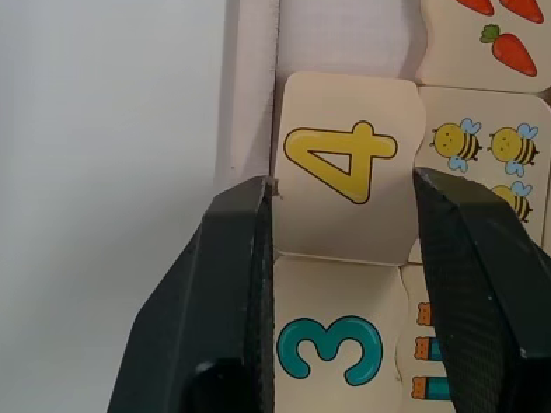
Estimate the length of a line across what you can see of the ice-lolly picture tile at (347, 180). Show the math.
Actual size ≈ 3.5 cm
Edges: (342, 257), (354, 77)
Size in the image = √((354 - 342)² + (257 - 77)²) = 180 px
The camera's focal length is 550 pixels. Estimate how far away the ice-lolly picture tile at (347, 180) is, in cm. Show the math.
Distance from the camera = focal length × actual size / size in the image = 550 × 3.5 / 180 = 10.7 cm
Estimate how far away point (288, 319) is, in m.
0.113
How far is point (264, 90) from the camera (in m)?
0.111
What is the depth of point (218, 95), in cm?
11.2
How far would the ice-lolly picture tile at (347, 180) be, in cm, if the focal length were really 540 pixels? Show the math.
Distance from the camera = focal length × actual size / size in the image = 540 × 3.5 / 180 = 10.5 cm
